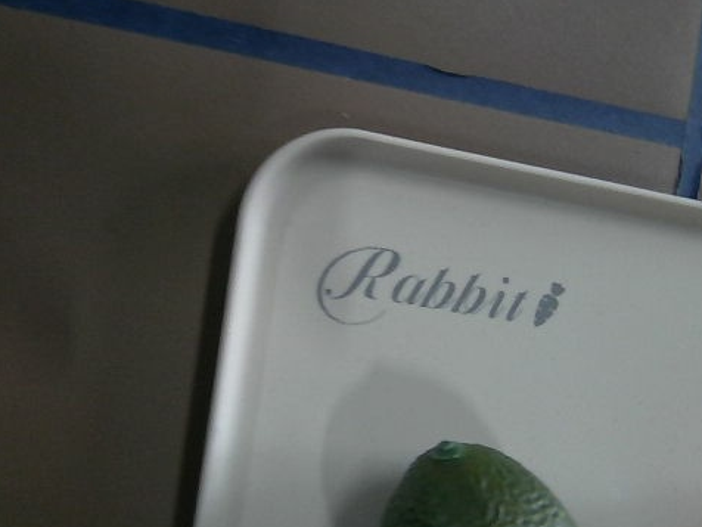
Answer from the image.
In terms of distance from the camera, by what margin does point [452, 436] exceed point [18, 52]? -> Just about 35 mm.
Kindly provide the distance between point [488, 247] and point [527, 142]. -> It comes to 39 mm.
How far back from the lens is point [488, 247]? -> Maybe 240 mm.
